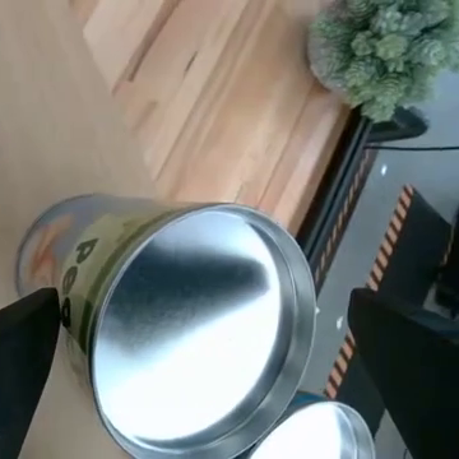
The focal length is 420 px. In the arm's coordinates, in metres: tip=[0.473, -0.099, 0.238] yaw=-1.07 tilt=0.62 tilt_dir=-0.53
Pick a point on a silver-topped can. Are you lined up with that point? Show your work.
Silver-topped can: pixel (194, 334)
Spot straight below the gripper: (193, 297)
Error right in the image ≈ 0.001 m
Error up in the image ≈ -0.011 m
Image right, in the arm's axes = (cos(yaw), sin(yaw)) = (cos(-1.07), sin(-1.07)) = (0.480, -0.877)
Image up, in the arm's axes = (-sin(yaw), cos(yaw)) = (0.877, 0.480)
Move = error right × image right + error up × image up = 0.001 × (0.480, -0.877) + (-0.011) × (0.877, 0.480) = (-0.009, -0.006) m
Goal = tip + move = (0.473, -0.099) + (-0.009, -0.006) = (0.464, -0.105) m
Distance to move = √((-0.009)² + (-0.006)²) = 0.011 m
Lined up (within 0.02 m)? 0.011 < 0.02, so yes
